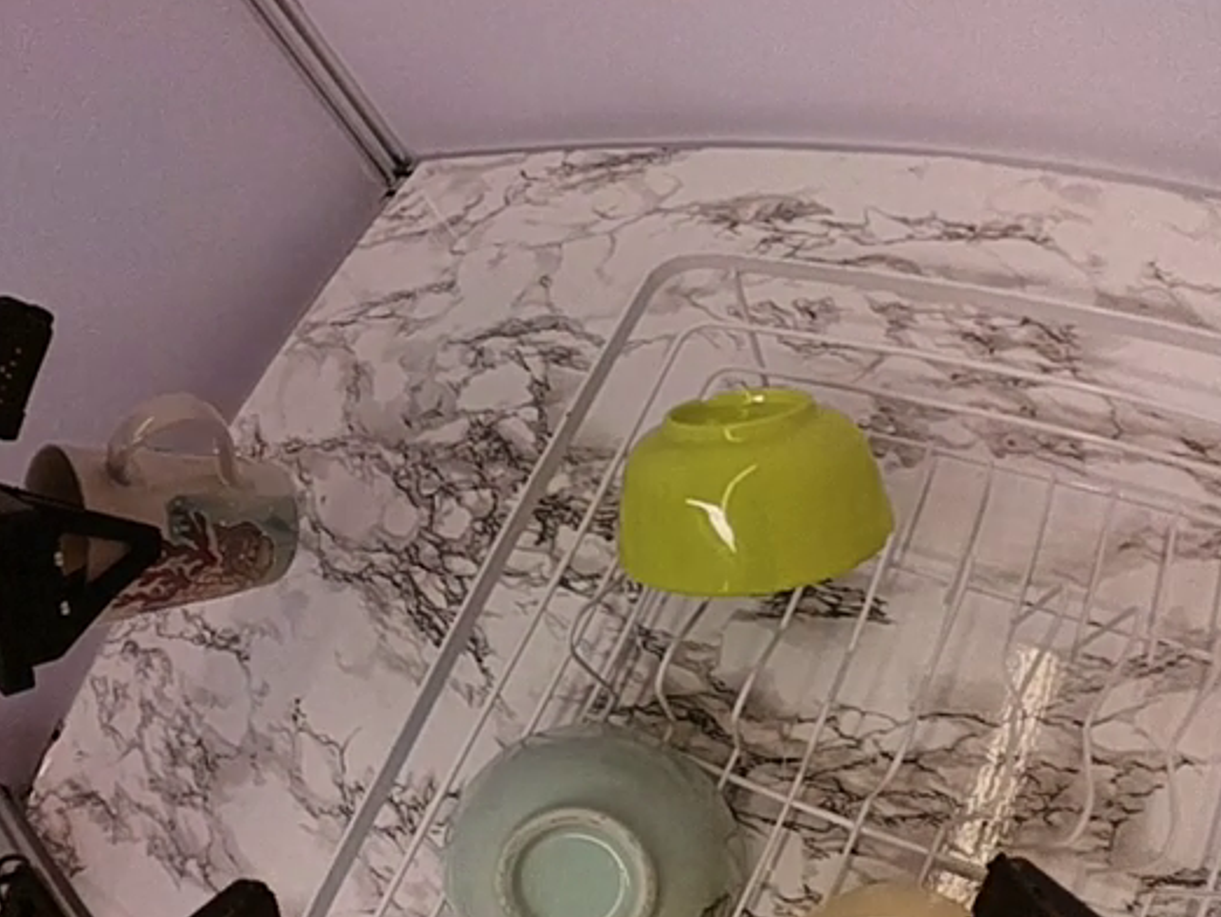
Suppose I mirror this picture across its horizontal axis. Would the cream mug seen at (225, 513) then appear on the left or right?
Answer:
left
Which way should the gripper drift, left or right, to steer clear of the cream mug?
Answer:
right
